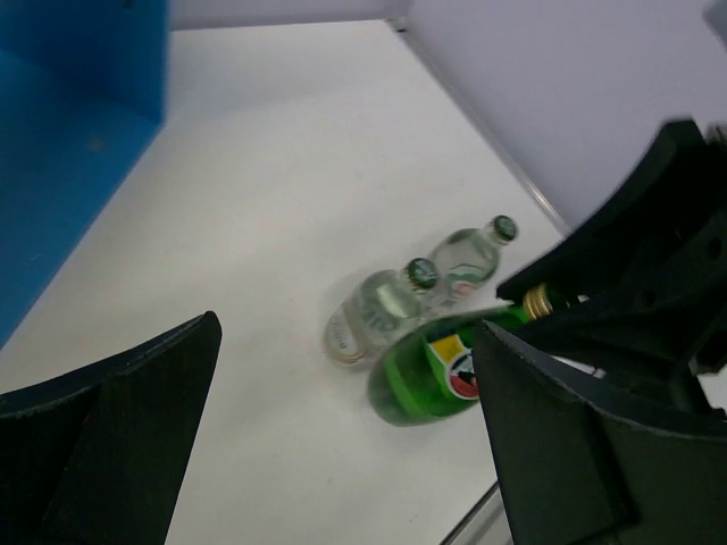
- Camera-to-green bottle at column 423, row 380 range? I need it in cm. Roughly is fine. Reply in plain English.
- The green bottle at column 423, row 380 sits about 30 centimeters away.
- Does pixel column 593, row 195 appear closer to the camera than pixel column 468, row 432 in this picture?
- No.
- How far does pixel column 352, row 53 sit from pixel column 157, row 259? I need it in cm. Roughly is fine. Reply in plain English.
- Roughly 50 centimeters in a straight line.
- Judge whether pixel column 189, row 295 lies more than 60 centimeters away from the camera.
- No.
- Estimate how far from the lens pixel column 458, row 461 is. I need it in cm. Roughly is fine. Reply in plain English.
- Maybe 47 centimeters.
